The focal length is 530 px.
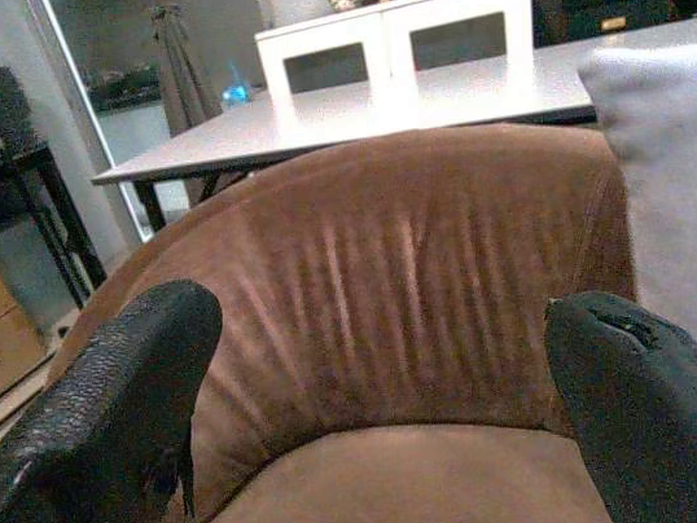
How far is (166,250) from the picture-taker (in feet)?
2.262

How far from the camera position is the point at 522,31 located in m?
1.284

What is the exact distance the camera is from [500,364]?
664mm

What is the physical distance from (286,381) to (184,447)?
2.105ft

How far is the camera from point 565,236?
61.1cm

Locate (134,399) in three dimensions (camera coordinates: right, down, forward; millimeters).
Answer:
(-27, 18, 66)

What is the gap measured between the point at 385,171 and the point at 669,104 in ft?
1.465

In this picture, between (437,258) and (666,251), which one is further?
(437,258)

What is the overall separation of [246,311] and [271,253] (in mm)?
84

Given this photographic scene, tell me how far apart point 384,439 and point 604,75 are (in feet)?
1.797

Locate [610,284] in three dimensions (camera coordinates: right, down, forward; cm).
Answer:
(28.5, 2.5, 57.6)

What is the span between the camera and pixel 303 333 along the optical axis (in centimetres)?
70.4

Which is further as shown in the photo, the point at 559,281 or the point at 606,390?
the point at 559,281

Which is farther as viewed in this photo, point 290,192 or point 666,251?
point 290,192

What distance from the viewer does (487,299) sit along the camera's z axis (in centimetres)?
65.6

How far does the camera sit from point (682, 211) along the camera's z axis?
285 mm

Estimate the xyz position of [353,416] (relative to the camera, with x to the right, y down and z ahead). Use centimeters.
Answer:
(0.6, 21.7, 73.6)

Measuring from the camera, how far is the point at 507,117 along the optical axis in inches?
29.71

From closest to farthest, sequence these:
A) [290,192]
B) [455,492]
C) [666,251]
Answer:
1. [666,251]
2. [455,492]
3. [290,192]

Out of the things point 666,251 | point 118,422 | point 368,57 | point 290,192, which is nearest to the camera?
point 118,422

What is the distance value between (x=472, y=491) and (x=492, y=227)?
31.2 centimetres

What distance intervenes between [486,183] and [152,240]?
0.451m

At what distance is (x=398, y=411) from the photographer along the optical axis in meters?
0.722
